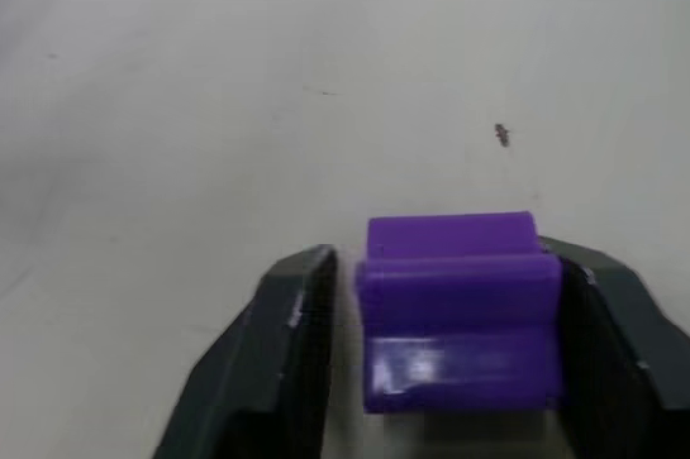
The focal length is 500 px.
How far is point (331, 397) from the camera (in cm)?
9.1
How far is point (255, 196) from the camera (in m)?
0.117
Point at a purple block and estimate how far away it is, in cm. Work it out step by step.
Location: (458, 306)
Endpoints: (361, 314), (558, 310)
Span in pixels = sqrt((558 - 361)^2 + (314 - 310)^2) = 197 px
Physical span: about 3.1 cm
Depth = focal length * physical span / span in pixels = 500 * 3.1 / 197 = 7.9 cm
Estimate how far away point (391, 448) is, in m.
0.086
